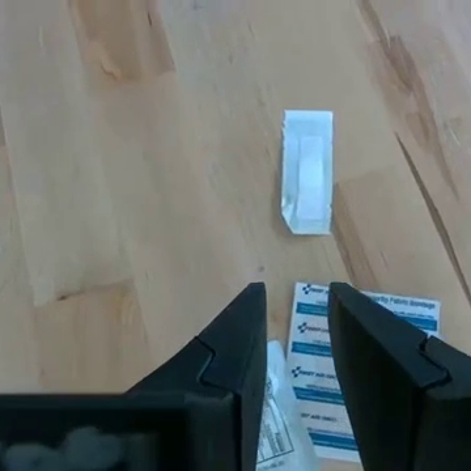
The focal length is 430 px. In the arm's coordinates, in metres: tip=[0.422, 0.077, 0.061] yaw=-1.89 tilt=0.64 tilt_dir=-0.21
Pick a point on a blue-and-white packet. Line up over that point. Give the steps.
Blue-and-white packet: pixel (315, 372)
Going straight down, the gripper lands at: (306, 325)
Gap right in the image ≈ 0.004 m
Gap up in the image ≈ -0.018 m
Image right, in the arm's axes = (cos(yaw), sin(yaw)) = (cos(-1.89), sin(-1.89)) = (-0.314, -0.949)
Image up, in the arm's axes = (-sin(yaw), cos(yaw)) = (0.949, -0.314)
Move = gap right × image right + gap up × image up = 0.004 × (-0.314, -0.949) + (-0.018) × (0.949, -0.314) = (-0.018, 0.002) m
New position = tip + move = (0.422, 0.077) + (-0.018, 0.002) = (0.404, 0.079) m
Length of the move = √((-0.018)² + 0.002²) = 0.018 m
Lined up already (within 0.02 m)? 0.018 < 0.02, so yes
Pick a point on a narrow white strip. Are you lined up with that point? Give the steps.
Narrow white strip: pixel (306, 170)
Going straight down, the gripper lands at: (306, 325)
Gap right in the image ≈ 0.002 m
Gap up in the image ≈ 0.066 m
Image right, in the arm's axes = (cos(yaw), sin(yaw)) = (cos(-1.89), sin(-1.89)) = (-0.314, -0.949)
Image up, in the arm's axes = (-sin(yaw), cos(yaw)) = (0.949, -0.314)
Move = gap right × image right + gap up × image up = 0.002 × (-0.314, -0.949) + 0.066 × (0.949, -0.314) = (0.062, -0.023) m
New position = tip + move = (0.422, 0.077) + (0.062, -0.023) = (0.484, 0.054) m
Length of the move = √(0.062² + (-0.023)²) = 0.066 m
Lined up (within 0.02 m)? 0.066 ≥ 0.02, so no
